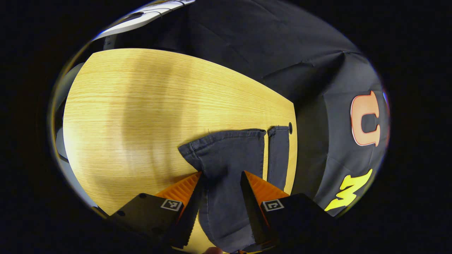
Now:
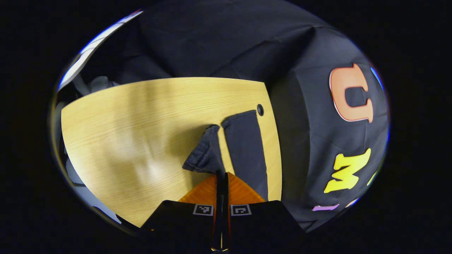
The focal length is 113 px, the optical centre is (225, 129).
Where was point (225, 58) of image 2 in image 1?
[261, 73]
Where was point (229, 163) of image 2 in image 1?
[266, 172]
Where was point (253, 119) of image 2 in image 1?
[286, 135]
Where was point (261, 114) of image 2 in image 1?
[290, 132]
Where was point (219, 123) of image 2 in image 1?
[266, 130]
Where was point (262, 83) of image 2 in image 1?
[292, 103]
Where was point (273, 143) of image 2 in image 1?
[293, 162]
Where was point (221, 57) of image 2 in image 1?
[258, 71]
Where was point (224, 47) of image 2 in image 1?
[263, 62]
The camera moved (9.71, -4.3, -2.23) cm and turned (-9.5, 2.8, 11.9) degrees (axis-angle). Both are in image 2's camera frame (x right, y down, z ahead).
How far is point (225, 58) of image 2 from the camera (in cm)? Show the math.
In image 1: (261, 73)
Lens distortion: too large to triangulate
Depth by eye ~ 53.3 cm
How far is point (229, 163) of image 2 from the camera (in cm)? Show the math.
In image 1: (266, 172)
Lens distortion: too large to triangulate
Depth by eye ~ 29.7 cm
